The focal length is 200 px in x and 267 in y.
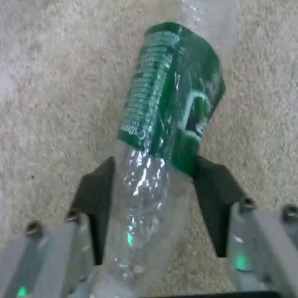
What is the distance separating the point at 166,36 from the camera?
0.374 feet

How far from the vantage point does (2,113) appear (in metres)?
0.167

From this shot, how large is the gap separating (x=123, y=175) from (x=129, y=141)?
15 mm

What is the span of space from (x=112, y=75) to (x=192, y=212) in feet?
0.346

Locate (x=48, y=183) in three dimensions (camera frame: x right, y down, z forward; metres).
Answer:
(-0.082, 0.021, 0.162)

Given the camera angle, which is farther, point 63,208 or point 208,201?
point 63,208

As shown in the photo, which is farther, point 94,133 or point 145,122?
point 94,133

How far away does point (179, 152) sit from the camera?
0.115 metres

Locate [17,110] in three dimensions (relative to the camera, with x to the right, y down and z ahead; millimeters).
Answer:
(-113, -25, 167)

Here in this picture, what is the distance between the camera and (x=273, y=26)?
0.172m

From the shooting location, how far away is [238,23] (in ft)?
0.565

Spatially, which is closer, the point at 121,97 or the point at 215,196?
the point at 215,196

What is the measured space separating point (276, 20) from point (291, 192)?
0.346 ft

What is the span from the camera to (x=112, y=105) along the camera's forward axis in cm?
16.7

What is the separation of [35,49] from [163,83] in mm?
130

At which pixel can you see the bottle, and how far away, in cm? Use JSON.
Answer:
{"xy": [169, 104], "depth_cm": 11.2}

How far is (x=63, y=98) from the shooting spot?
0.168 metres

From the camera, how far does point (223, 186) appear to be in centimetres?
9.6
